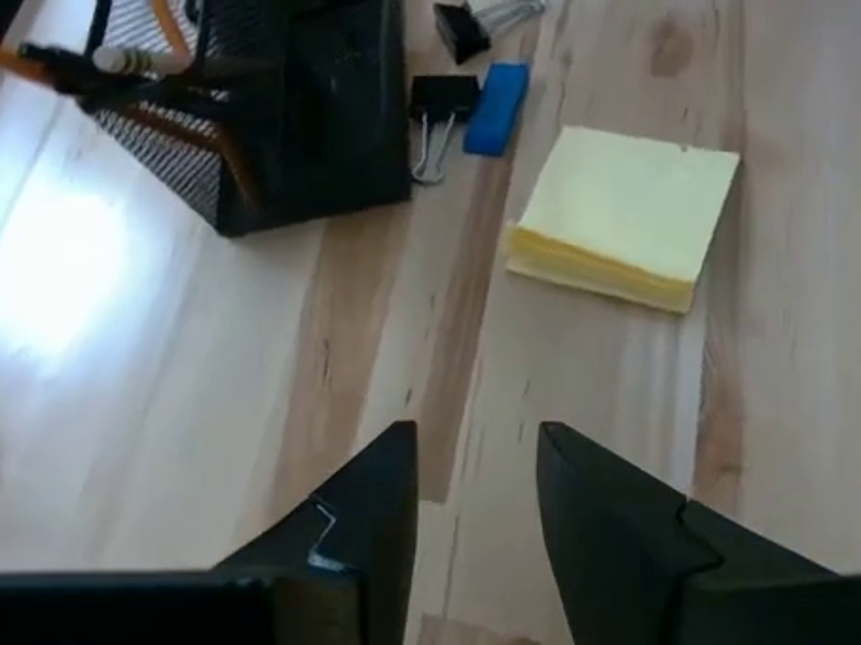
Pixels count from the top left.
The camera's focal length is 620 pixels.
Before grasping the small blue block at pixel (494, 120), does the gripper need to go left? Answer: no
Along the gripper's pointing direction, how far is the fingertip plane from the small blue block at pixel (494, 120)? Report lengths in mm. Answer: 215 mm
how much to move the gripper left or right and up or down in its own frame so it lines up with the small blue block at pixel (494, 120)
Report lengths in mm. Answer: 18 mm right and 57 mm up
